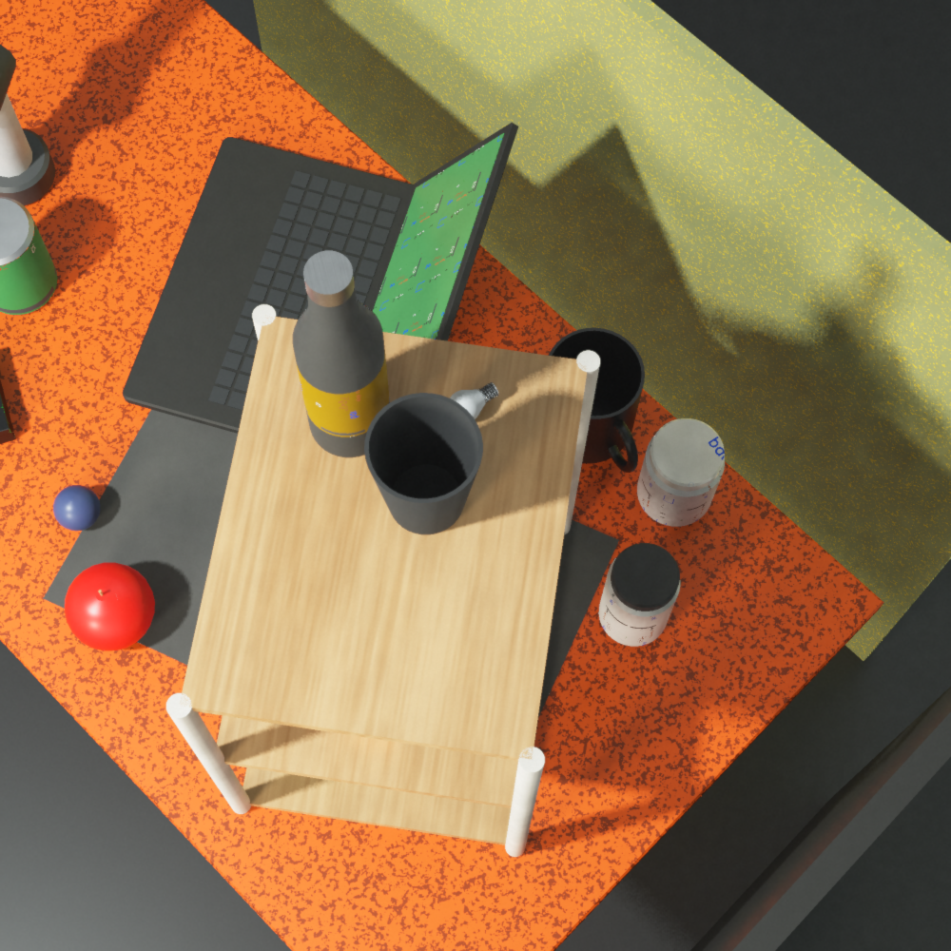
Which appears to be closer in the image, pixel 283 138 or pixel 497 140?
pixel 497 140

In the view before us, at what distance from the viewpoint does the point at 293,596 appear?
48.47 inches

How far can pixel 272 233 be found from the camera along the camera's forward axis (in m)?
1.740

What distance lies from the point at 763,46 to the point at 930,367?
3.693 feet

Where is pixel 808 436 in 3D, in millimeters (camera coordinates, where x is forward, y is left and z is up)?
(1929, -367, 43)

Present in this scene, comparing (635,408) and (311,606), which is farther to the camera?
(635,408)

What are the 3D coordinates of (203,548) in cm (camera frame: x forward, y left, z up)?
(163.4, 25.3, -6.8)

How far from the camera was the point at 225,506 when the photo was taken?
1255mm

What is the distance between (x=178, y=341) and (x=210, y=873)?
78.7 centimetres

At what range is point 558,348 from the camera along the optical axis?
1.599m

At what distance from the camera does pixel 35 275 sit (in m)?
1.669

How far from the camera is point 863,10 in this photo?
2642 millimetres

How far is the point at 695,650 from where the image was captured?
160.4cm

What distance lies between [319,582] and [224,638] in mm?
76

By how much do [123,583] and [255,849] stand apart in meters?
0.262

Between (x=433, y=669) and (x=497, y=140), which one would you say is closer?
(x=433, y=669)

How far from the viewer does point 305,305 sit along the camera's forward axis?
67.34 inches
